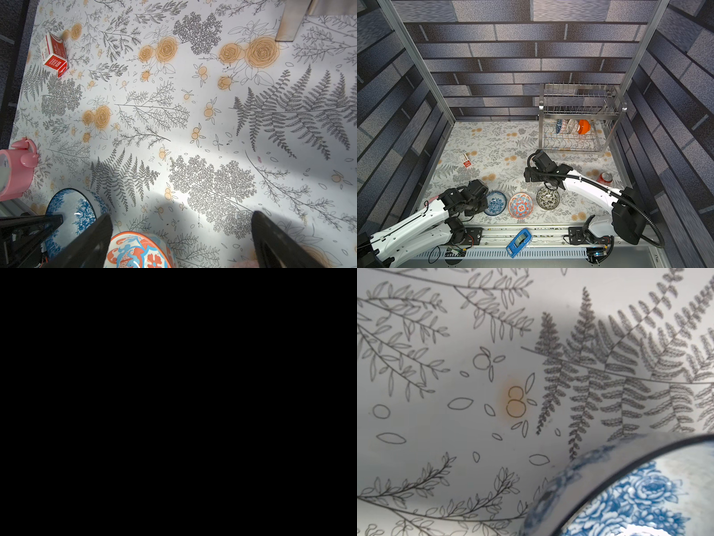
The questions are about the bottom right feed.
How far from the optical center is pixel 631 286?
0.411 ft

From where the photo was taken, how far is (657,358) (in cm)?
13.5

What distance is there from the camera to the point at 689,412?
0.481ft

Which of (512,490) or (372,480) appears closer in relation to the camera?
(372,480)

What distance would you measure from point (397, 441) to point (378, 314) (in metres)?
0.047

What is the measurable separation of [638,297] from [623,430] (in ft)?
0.188

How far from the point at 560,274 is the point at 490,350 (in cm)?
4.1

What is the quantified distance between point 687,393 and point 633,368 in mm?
34

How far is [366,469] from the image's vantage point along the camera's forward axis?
10.3 cm

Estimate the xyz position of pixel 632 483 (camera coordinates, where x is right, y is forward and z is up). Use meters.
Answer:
(0.040, 0.112, -0.033)

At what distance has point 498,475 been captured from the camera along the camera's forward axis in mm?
121

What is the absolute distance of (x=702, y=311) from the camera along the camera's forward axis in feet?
0.453

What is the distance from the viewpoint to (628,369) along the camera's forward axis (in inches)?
5.19

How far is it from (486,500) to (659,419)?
0.096m

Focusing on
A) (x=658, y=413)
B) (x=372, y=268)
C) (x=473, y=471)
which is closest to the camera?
(x=372, y=268)

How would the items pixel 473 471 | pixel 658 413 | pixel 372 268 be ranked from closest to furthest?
pixel 372 268 → pixel 473 471 → pixel 658 413

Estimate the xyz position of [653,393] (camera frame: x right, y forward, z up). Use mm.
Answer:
(58, 138, 3)

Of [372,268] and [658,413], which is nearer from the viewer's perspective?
[372,268]

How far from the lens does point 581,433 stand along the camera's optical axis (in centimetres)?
13.1

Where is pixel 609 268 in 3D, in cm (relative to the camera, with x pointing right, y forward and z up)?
(3.0, 12.1, 5.2)

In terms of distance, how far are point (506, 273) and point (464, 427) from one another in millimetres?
61

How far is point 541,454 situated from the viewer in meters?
0.126

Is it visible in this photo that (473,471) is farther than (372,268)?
Yes
